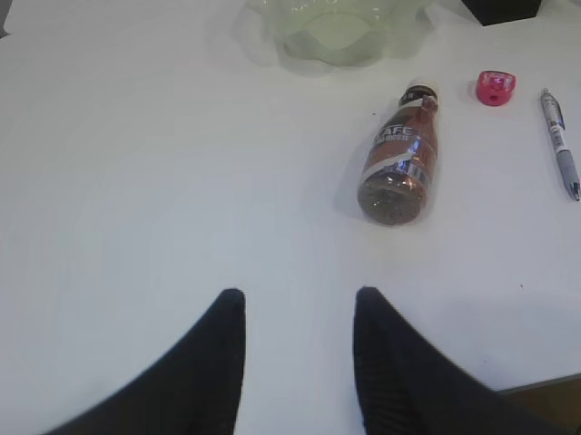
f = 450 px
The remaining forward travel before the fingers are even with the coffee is 25.0 centimeters.
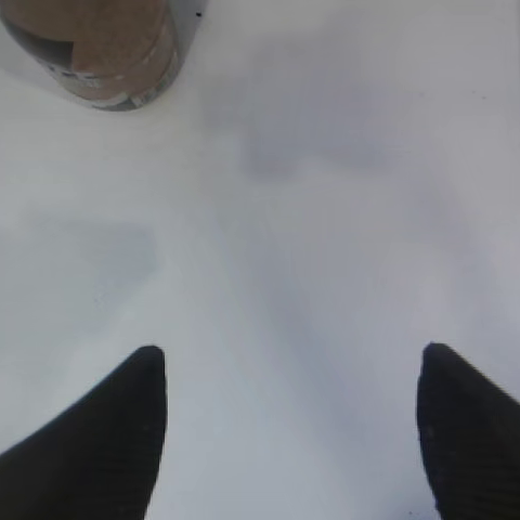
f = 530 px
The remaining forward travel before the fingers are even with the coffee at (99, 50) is 9.1 centimeters.
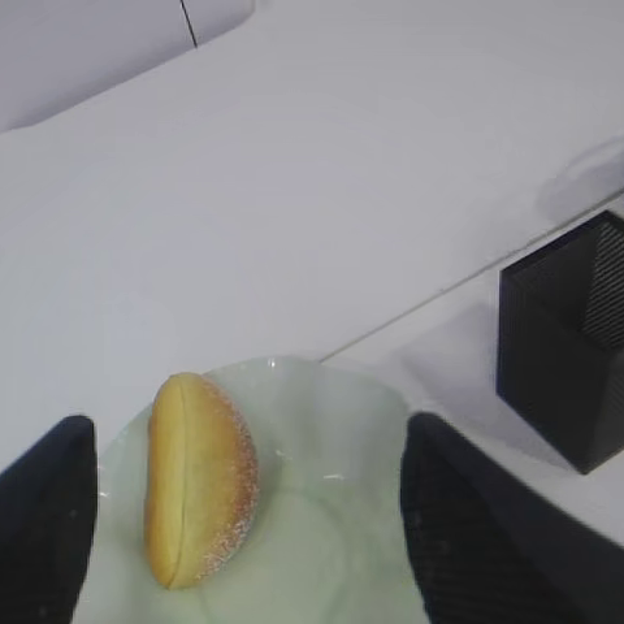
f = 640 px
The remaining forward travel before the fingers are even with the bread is 18.5 centimeters.
